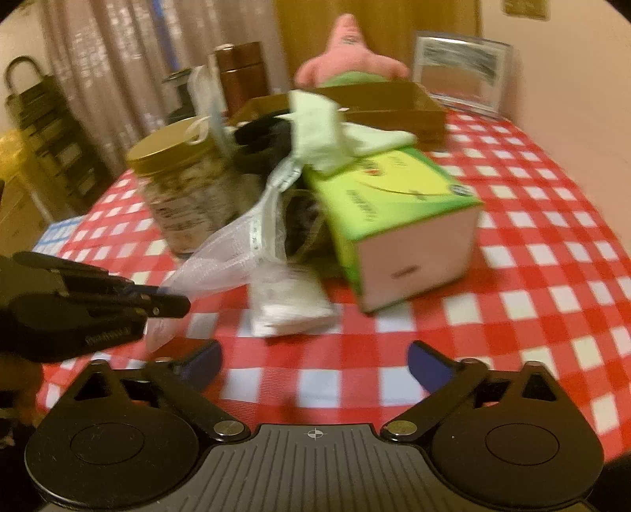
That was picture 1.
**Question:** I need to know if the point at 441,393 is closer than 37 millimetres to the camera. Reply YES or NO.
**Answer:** NO

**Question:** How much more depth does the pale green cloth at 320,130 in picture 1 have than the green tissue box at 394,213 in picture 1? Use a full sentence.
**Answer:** How much farther the pale green cloth at 320,130 in picture 1 is than the green tissue box at 394,213 in picture 1 from the camera: 30 millimetres.

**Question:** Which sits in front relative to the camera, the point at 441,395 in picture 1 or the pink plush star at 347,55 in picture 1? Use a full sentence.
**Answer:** Measured from the camera, the closer of the point at 441,395 in picture 1 and the pink plush star at 347,55 in picture 1 is the point at 441,395 in picture 1.

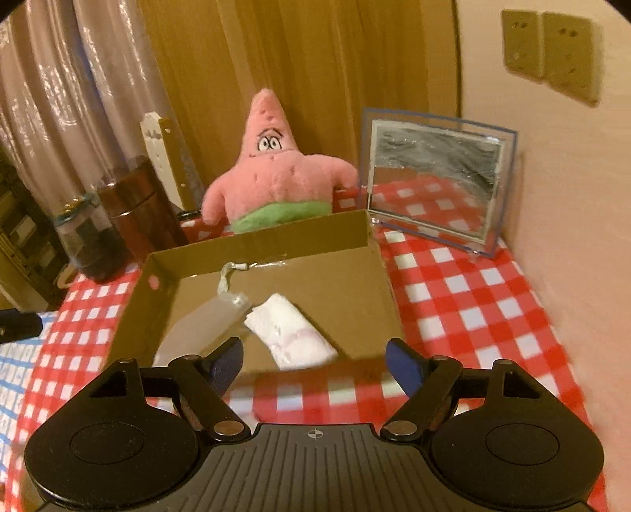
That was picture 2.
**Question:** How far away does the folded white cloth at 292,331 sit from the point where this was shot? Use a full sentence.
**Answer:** The distance from the camera to the folded white cloth at 292,331 comes out to 311 millimetres.

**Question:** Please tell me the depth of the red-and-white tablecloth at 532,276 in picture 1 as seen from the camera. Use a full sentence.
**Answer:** The depth of the red-and-white tablecloth at 532,276 in picture 1 is 214 millimetres.

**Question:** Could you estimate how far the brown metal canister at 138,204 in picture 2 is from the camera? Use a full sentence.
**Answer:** From the lens, the brown metal canister at 138,204 in picture 2 is about 394 millimetres away.

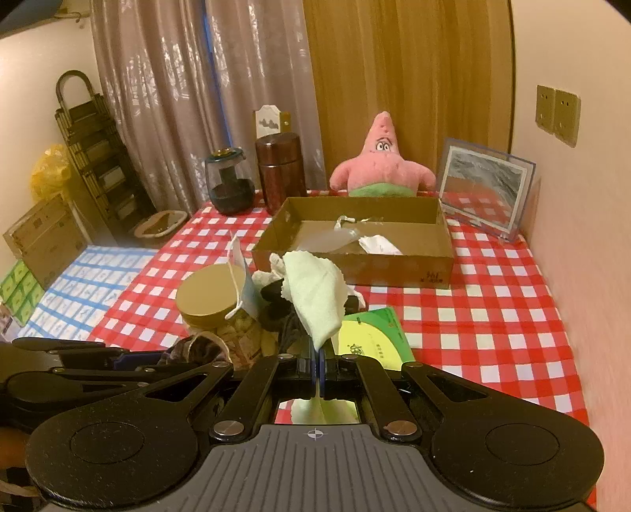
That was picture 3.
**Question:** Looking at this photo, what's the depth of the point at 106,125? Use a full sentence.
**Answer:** The camera depth at the point at 106,125 is 1689 millimetres.

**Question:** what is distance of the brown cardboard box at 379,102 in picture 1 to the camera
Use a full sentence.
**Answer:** Looking through the camera, the brown cardboard box at 379,102 in picture 1 is about 515 millimetres away.

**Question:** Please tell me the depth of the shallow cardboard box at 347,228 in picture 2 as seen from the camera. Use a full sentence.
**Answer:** The shallow cardboard box at 347,228 in picture 2 is at a depth of 398 millimetres.

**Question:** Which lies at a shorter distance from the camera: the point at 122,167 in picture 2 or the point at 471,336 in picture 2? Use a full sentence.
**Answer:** Of the two, the point at 122,167 in picture 2 and the point at 471,336 in picture 2, the one nearest the camera is the point at 471,336 in picture 2.

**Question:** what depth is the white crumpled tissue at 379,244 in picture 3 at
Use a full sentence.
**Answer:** Along the camera's viewing axis, the white crumpled tissue at 379,244 in picture 3 is 529 millimetres out.

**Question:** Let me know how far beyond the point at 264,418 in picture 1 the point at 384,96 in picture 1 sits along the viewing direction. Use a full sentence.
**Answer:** How much farther the point at 384,96 in picture 1 is than the point at 264,418 in picture 1 from the camera: 327 millimetres.

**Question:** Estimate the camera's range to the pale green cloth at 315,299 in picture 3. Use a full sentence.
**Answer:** By my estimate, the pale green cloth at 315,299 in picture 3 is 145 millimetres from the camera.

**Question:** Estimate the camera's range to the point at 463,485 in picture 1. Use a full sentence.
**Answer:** The distance from the camera to the point at 463,485 in picture 1 is 40 millimetres.

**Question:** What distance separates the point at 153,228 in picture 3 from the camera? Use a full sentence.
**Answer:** Looking through the camera, the point at 153,228 in picture 3 is about 1946 millimetres away.

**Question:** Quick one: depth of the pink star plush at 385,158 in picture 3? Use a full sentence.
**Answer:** The pink star plush at 385,158 in picture 3 has a depth from the camera of 594 millimetres.

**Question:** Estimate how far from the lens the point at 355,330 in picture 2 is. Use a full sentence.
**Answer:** The camera depth at the point at 355,330 in picture 2 is 329 millimetres.

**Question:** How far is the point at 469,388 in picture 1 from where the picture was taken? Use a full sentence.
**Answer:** The point at 469,388 in picture 1 is at a depth of 76 millimetres.

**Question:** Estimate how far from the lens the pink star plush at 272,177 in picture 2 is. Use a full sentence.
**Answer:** The z-distance from the camera to the pink star plush at 272,177 in picture 2 is 375 millimetres.

